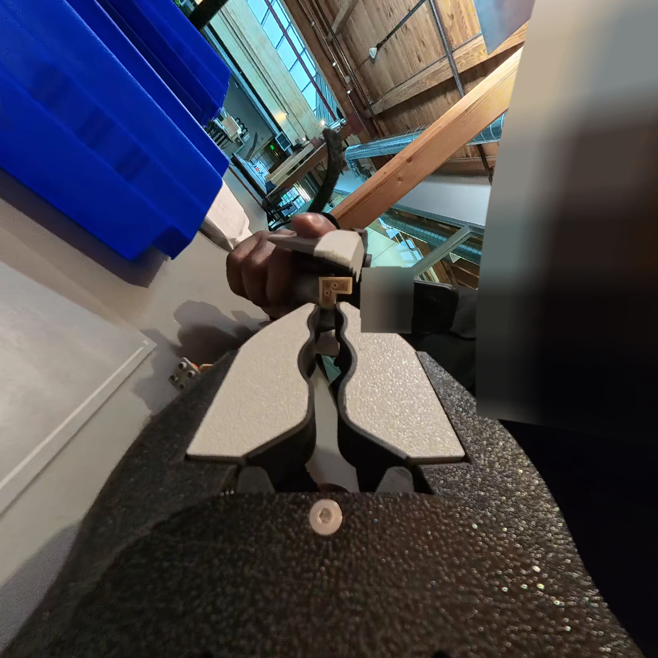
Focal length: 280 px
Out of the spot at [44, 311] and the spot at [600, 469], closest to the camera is the spot at [44, 311].
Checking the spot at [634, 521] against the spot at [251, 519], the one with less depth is the spot at [251, 519].
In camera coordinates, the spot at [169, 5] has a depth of 15.3in.
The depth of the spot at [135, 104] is 6.5in.
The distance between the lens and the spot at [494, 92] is 59.3in.
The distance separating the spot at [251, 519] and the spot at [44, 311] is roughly 6.3in.
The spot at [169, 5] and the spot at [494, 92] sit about 70.7in from each other.
